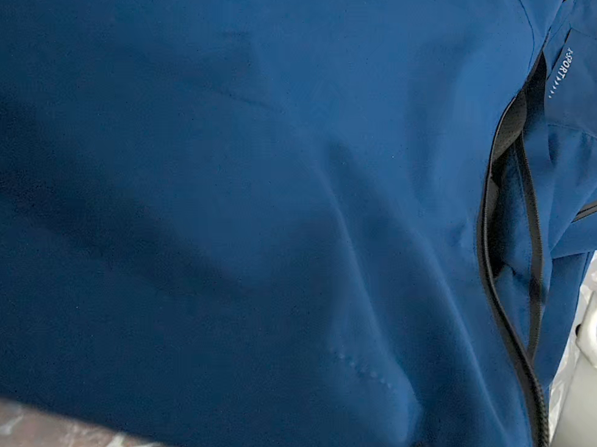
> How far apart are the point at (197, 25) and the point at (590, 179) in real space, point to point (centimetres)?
33.0 cm
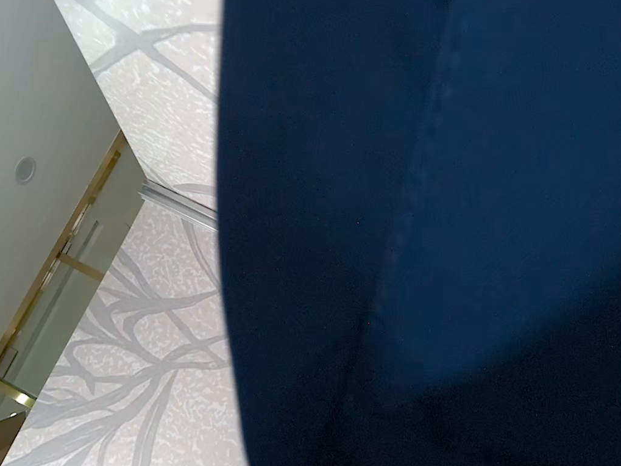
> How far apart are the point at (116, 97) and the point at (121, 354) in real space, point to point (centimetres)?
44.6 cm
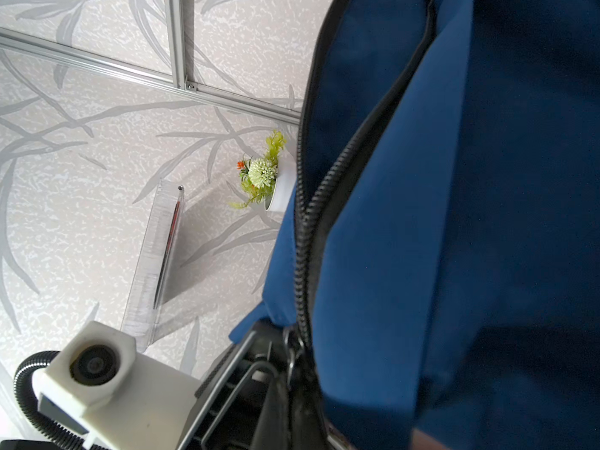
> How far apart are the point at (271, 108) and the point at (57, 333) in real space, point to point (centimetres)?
76.1 cm
